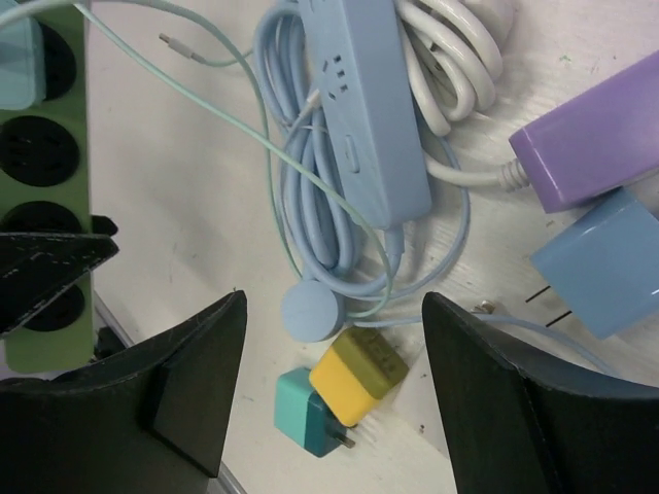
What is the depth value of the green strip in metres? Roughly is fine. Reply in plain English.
I'd estimate 0.22 m.
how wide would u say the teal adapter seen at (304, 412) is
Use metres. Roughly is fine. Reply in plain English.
It measures about 0.06 m.
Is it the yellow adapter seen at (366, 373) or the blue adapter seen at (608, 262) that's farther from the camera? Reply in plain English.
The yellow adapter, by depth.
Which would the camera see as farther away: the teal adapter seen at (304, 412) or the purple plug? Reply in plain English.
The teal adapter is the more distant one.
